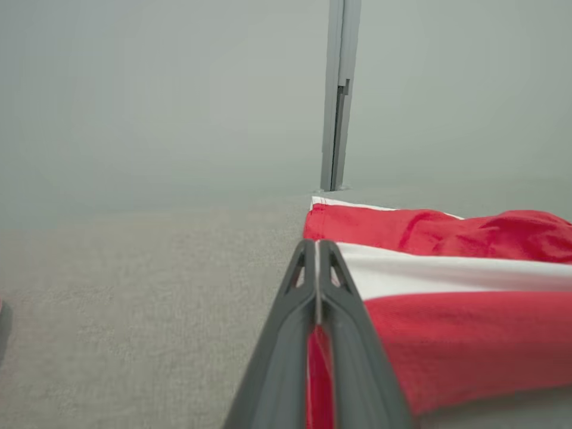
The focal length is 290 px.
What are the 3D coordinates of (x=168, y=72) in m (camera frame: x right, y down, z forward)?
(-0.217, -0.266, 0.585)

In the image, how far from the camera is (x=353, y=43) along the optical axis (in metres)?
0.633

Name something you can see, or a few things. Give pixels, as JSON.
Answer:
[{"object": "garment", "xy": [509, 316]}]

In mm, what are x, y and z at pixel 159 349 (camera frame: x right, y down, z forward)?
(-87, 94, 209)

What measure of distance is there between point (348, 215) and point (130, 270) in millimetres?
230

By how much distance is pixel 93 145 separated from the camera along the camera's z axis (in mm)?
612

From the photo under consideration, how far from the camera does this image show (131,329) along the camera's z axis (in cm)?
22.6

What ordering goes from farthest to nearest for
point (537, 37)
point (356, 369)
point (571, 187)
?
point (537, 37) > point (571, 187) > point (356, 369)

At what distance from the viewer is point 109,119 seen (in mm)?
598

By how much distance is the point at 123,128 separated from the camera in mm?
610

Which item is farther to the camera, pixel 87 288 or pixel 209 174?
pixel 209 174

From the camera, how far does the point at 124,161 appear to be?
638 mm

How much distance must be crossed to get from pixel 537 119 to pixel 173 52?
1006mm

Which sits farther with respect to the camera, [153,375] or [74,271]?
[74,271]

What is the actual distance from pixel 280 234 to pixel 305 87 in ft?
1.436

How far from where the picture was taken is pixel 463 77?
0.706 metres

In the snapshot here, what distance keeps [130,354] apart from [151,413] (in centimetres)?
4.9

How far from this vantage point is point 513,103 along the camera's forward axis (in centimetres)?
76.3
